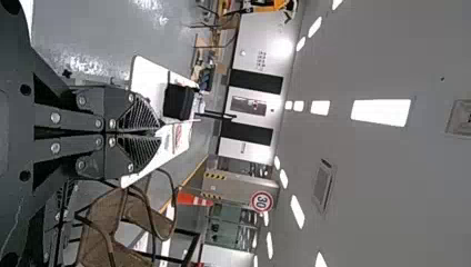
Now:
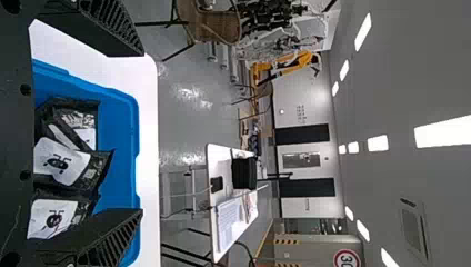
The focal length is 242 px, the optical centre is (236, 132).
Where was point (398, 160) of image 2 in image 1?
[331, 126]
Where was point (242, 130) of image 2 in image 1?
[196, 60]
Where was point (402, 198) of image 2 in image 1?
[323, 159]
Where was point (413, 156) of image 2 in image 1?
[345, 125]
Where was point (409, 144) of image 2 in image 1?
[345, 114]
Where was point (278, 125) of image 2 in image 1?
[236, 65]
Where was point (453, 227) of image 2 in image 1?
[352, 189]
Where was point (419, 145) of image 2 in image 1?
[353, 117]
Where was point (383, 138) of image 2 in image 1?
[326, 103]
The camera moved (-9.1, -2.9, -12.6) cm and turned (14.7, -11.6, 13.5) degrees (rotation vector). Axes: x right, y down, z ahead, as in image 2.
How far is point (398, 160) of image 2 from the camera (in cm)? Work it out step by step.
In image 1: (331, 126)
Lens distortion: small
With the camera's turn undone = (331, 126) rotated by (-14.7, 11.6, -13.5) degrees = (398, 160)
Disparity in x = 398 - 398 = 0 px, too small to triangulate
Depth by eye ≈ 385.3 cm
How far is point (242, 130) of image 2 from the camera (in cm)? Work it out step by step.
In image 1: (196, 60)
Lens distortion: small
With the camera's turn undone = (196, 60) rotated by (-14.7, 11.6, -13.5) degrees = (238, 129)
Disparity in x = 238 - 242 = -4 px, too small to triangulate
Depth by eye ≈ 479.9 cm
